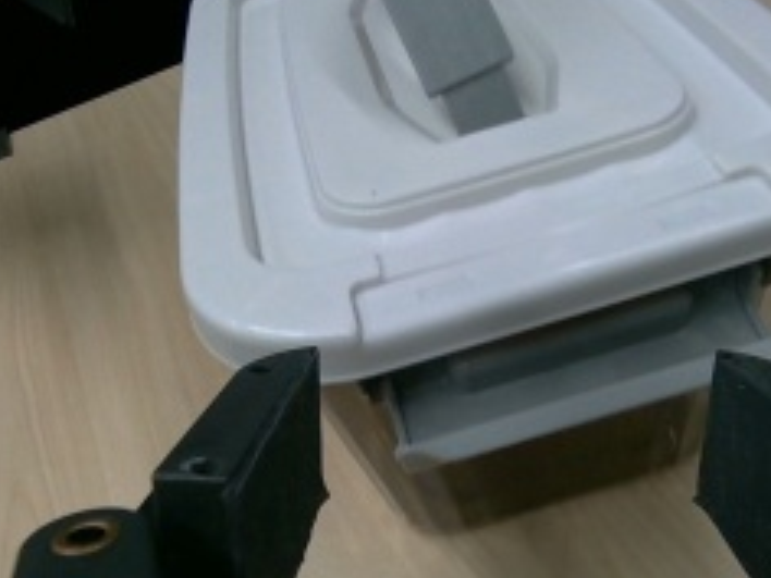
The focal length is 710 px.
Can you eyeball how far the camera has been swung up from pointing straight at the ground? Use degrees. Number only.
49
